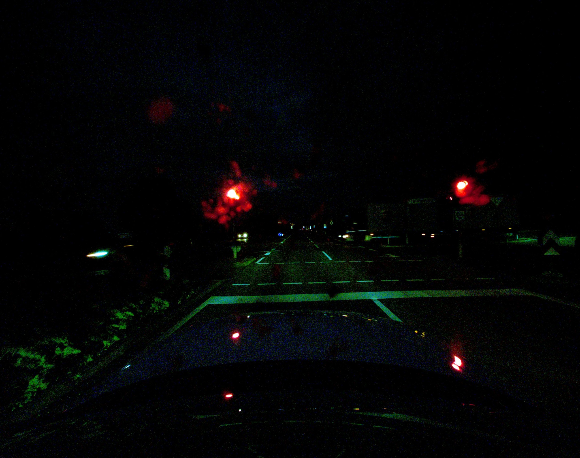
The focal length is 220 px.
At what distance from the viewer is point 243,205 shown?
11.0 metres

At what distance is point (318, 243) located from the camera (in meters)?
21.8

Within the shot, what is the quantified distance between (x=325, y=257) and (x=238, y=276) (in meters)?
5.49

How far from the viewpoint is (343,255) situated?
12.4 meters

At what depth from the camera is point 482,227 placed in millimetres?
22616

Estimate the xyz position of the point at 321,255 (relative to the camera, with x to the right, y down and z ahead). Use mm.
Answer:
(1558, 1562, 12152)

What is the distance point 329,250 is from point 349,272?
7789 millimetres

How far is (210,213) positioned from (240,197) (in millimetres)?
27476

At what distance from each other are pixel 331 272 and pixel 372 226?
15.9 metres

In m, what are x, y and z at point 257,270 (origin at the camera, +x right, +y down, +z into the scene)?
(-1.40, 1.60, 8.27)

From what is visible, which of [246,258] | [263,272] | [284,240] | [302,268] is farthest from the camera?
[284,240]

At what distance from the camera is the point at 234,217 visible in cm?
1090

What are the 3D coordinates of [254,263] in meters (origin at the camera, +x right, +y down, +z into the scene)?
(-1.80, 1.61, 9.97)

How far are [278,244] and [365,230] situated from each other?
29.2 feet

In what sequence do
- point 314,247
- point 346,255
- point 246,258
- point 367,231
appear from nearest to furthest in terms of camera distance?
point 246,258, point 346,255, point 314,247, point 367,231

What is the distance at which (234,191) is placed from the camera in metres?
10.6

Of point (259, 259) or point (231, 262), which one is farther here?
point (259, 259)

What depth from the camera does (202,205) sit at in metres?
35.3

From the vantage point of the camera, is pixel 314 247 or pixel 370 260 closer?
pixel 370 260

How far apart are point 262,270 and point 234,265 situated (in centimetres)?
168

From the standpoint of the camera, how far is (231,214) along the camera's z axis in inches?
430

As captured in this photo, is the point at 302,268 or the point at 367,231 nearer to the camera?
the point at 302,268

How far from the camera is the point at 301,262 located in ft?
32.9
